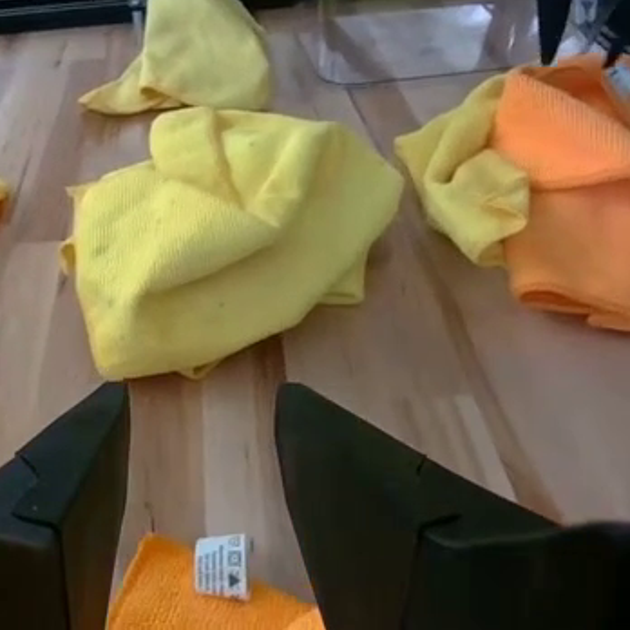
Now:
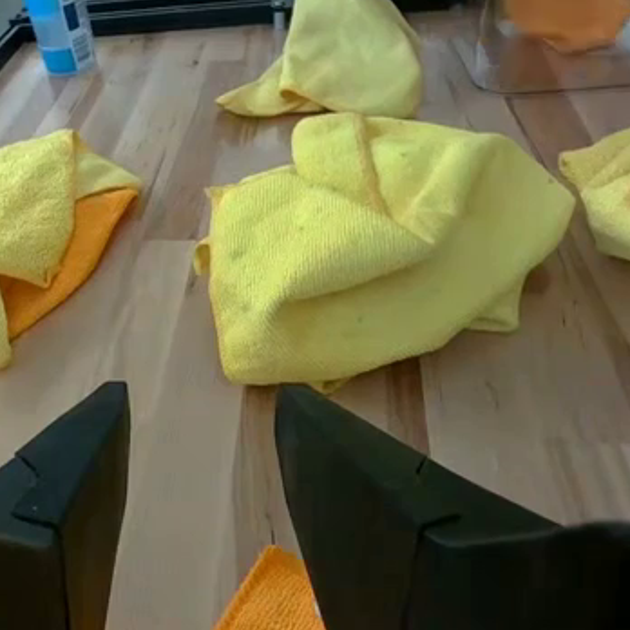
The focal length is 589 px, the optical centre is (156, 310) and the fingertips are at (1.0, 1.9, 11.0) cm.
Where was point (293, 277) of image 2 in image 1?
[153, 269]
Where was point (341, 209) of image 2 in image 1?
[194, 199]
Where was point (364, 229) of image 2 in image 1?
[216, 217]
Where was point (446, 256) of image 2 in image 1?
[293, 238]
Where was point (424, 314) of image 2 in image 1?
[279, 294]
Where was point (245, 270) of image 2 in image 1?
[108, 266]
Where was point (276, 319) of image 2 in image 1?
[139, 311]
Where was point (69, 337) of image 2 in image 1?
out of view
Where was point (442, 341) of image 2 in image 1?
[298, 317]
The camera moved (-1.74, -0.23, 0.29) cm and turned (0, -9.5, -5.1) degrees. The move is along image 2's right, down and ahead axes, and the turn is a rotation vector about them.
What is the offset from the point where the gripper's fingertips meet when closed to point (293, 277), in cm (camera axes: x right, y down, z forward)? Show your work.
In image 1: (153, 269)
Lens distortion: small
With the camera's turn undone = (153, 269) rotated by (0, 9.5, 5.1) degrees = (255, 273)
Disparity in x = 255 - 293 = -38 px
Pixels from centre = 255 - 156 = 99 px
Depth = (focal length · move right - pixels from centre · move ahead) / disparity = (589 · (-1.74) - 99 · 0.29) / (-38) = (-1024.86 - 28.71) / (-38) = -1053.57 / (-38) = 27.7 cm
Right of the camera = (x - centre x) · depth / focal length = (293 - 156) · 27.7 / 589 = 6.4 cm
Down from the camera = (y - centre y) · depth / focal length = (277 - 310) · 27.7 / 589 = -1.6 cm
Offset = (right, down, depth) - fingertips = (6.4, -1.6, 27.7) - (1.0, 1.9, 11.0) = (5.4, -3.5, 16.7) cm
Is that point where the fingertips would close? no
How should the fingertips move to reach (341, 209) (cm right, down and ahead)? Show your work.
In image 1: (194, 199)
Lens distortion: small
With the camera's turn undone = (194, 199) rotated by (0, 9.5, 5.1) degrees = (304, 204)
Disparity in x = 304 - 341 = -37 px
Pixels from centre = 304 - 156 = 148 px
Depth = (focal length · move right - pixels from centre · move ahead) / disparity = (589 · (-1.74) - 148 · 0.29) / (-37) = (-1024.86 - 42.92) / (-37) = -1067.78 / (-37) = 28.9 cm
Right of the camera = (x - centre x) · depth / focal length = (341 - 156) · 28.9 / 589 = 9.1 cm
Down from the camera = (y - centre y) · depth / focal length = (209 - 310) · 28.9 / 589 = -5.0 cm
Offset = (right, down, depth) - fingertips = (9.1, -5.0, 28.9) - (1.0, 1.9, 11.0) = (8.1, -6.9, 17.9) cm
Is that point where the fingertips would close? no
